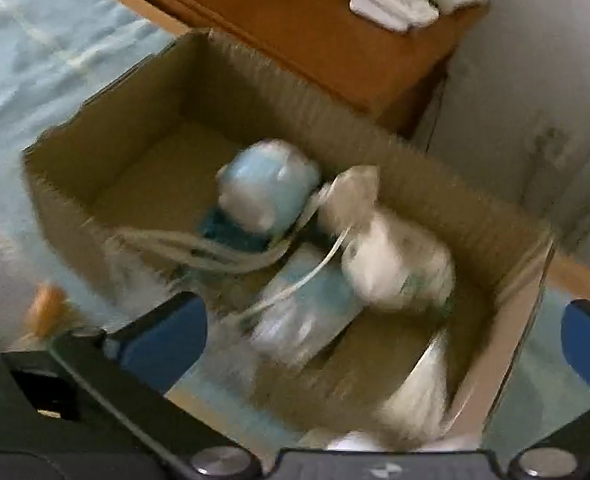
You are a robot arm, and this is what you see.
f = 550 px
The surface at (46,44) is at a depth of 14.5 inches.
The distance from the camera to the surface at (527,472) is 2.1 inches.
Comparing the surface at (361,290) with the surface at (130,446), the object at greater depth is the surface at (361,290).
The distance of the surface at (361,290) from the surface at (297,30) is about 14.9 inches.
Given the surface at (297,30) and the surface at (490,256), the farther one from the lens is the surface at (297,30).
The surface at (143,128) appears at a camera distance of 11.7 inches.
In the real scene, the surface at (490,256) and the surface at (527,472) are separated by 9.7 inches, point to point.
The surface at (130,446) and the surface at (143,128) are 10.1 inches apart.
